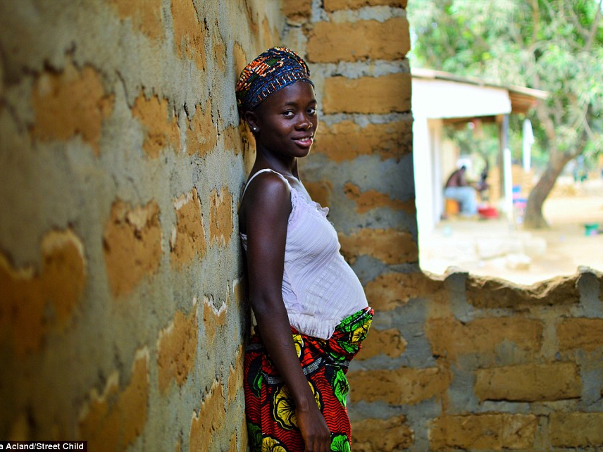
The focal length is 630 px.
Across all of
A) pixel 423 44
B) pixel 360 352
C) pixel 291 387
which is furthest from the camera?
pixel 423 44

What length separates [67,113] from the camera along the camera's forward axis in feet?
2.39

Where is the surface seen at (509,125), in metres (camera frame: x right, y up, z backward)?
(5.71, 2.76, -17.11)

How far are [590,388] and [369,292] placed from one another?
117 centimetres

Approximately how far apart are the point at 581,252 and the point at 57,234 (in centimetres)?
1161

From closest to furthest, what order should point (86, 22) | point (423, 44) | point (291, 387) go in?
point (86, 22), point (291, 387), point (423, 44)

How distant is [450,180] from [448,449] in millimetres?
14906

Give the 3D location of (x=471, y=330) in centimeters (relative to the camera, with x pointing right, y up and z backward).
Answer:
(82, -51, -302)

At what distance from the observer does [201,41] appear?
1412 mm

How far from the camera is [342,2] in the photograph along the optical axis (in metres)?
2.97

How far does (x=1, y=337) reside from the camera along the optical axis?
59 centimetres

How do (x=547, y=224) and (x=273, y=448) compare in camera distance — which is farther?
(x=547, y=224)

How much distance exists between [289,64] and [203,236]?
0.62 meters

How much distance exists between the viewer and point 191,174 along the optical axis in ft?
4.19

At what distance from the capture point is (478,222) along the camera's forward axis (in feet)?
53.8

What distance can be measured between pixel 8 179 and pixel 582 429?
10.2 ft

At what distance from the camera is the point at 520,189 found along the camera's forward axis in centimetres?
2159

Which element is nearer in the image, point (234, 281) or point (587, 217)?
point (234, 281)

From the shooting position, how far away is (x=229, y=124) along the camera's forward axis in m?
1.72

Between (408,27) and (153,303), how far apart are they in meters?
2.40

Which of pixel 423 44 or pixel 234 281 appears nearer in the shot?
pixel 234 281

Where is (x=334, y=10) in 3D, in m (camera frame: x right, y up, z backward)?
(0.16, 1.03, -2.99)

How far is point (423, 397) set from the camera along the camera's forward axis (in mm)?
3055
